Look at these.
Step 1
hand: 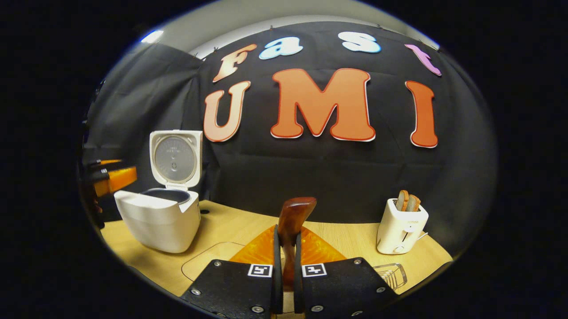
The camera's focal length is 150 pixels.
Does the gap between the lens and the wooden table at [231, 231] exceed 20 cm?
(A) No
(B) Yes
(B)
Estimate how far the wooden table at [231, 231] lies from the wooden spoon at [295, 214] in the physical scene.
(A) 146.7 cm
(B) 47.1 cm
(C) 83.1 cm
(B)
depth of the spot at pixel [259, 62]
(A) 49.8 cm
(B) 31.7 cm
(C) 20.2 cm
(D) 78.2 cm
(A)
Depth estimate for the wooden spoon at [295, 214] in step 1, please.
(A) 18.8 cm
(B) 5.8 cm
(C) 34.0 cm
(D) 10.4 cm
(D)
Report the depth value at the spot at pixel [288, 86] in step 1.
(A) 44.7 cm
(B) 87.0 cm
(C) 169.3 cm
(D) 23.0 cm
(A)
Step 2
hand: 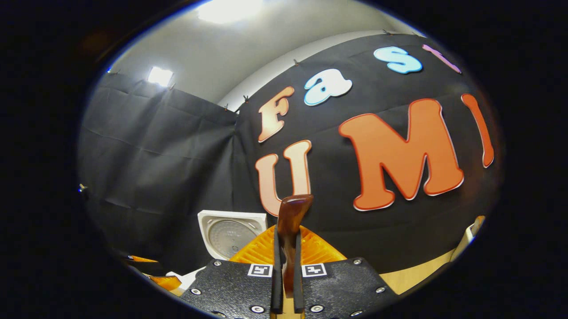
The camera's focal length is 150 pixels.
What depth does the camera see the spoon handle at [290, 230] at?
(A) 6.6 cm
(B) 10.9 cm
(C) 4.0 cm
(B)
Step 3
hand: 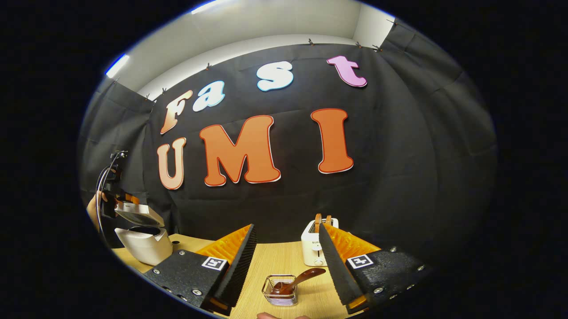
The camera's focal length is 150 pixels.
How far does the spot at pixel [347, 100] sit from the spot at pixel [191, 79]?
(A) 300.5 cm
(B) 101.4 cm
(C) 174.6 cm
(B)
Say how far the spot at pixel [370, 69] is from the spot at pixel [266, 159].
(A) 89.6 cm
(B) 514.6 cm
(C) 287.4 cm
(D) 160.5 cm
(A)
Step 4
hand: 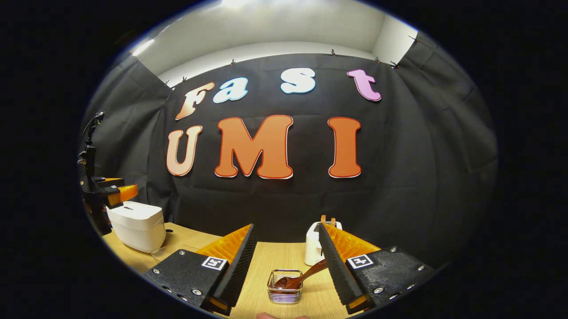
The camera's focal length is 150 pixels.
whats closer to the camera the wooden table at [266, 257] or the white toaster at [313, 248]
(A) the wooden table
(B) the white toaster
(B)
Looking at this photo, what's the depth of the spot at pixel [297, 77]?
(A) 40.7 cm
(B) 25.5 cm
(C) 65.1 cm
(C)
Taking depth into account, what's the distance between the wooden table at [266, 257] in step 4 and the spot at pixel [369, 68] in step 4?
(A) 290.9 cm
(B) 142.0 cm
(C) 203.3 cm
(B)
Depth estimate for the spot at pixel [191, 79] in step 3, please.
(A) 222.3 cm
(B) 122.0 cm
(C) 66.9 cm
(C)
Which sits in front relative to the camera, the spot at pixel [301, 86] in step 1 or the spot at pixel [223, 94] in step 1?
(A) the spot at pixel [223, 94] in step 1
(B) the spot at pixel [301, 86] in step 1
(B)
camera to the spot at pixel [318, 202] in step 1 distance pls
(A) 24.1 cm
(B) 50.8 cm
(B)
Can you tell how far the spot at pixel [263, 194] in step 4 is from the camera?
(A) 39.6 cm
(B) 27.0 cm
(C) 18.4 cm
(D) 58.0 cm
(D)
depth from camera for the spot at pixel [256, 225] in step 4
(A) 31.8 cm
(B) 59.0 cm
(B)
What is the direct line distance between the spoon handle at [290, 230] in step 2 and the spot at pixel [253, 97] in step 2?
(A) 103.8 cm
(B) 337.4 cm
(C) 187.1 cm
(A)
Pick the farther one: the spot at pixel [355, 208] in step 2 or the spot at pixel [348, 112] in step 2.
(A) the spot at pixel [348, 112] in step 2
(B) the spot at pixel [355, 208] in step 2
(A)
